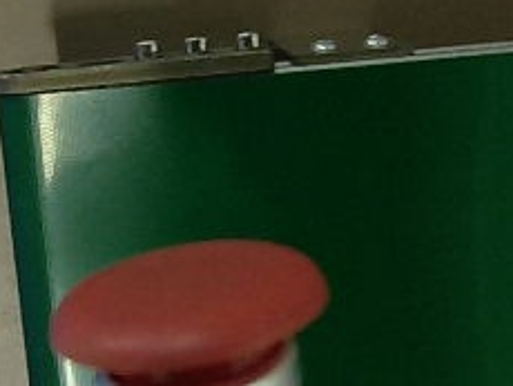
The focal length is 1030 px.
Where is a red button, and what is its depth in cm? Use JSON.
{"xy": [190, 315], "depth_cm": 14.8}
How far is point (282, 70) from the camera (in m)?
0.289
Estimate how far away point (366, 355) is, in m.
0.304
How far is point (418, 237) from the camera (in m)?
0.298
